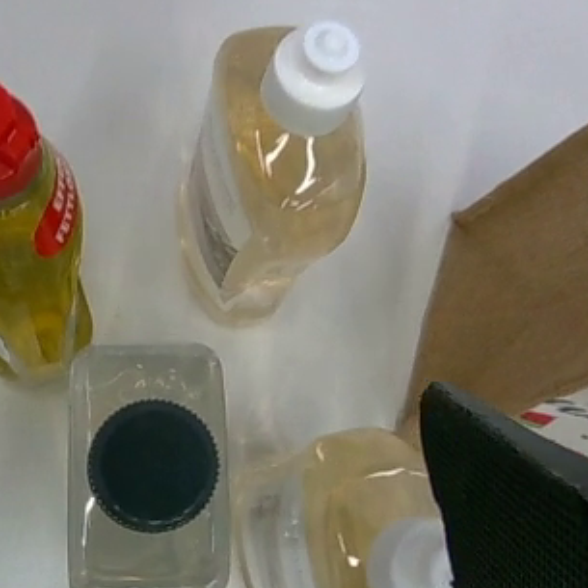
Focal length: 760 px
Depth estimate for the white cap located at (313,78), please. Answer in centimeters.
Approx. 23.2cm.

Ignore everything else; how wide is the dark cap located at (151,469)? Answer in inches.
Approx. 1.4in.

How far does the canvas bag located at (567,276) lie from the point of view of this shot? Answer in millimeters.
Approx. 309mm.

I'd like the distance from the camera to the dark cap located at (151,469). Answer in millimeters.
Approx. 198mm.

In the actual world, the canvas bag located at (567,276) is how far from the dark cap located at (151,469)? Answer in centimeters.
Approx. 20.7cm.

